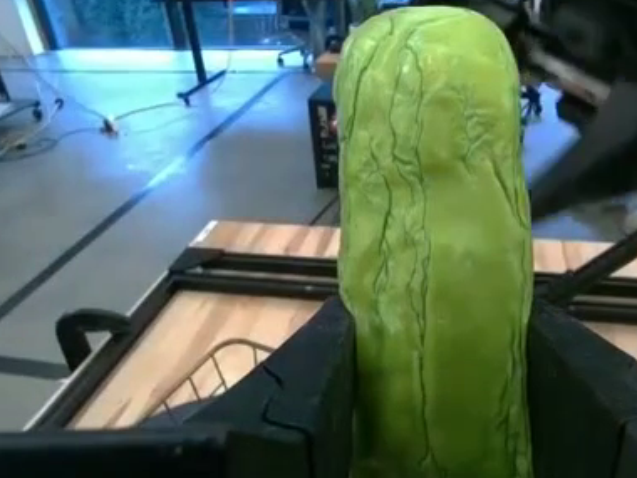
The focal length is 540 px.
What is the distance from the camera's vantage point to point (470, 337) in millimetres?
88

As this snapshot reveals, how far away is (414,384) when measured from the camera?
0.297ft

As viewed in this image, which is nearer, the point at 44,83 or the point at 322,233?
the point at 322,233

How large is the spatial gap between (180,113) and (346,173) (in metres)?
4.54

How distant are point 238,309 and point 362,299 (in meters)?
0.67

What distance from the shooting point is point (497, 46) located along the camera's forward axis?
3.75 inches

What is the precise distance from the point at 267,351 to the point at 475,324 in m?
0.60

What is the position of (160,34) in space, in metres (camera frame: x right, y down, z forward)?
(-1.498, -1.956, 5.312)

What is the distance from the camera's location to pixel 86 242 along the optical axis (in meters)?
2.75

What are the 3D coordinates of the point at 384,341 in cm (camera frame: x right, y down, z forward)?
(1.1, 1.7, 9.3)

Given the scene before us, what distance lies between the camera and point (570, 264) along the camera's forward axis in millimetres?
743

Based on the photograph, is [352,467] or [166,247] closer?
[352,467]

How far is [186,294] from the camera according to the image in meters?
0.79

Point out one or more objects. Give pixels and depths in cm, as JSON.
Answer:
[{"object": "long toy cucumber", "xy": [438, 240], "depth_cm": 8.9}]

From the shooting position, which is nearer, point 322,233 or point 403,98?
point 403,98

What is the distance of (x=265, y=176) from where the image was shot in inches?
126.38

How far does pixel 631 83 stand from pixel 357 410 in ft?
0.61

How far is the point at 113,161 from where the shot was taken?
3627 millimetres
